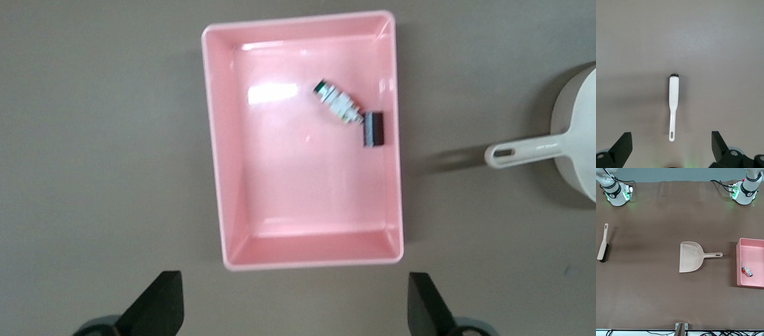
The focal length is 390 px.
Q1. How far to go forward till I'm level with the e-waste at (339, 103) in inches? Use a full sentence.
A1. Measured along the approach axis, the fingertips are short of the e-waste at (339, 103) by 15.8 inches.

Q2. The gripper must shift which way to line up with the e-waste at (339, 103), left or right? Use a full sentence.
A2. The lateral correction needed for the e-waste at (339, 103) is to the right.

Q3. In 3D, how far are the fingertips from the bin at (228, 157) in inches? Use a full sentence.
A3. The bin at (228, 157) lies roughly 15.2 inches from the fingertips.

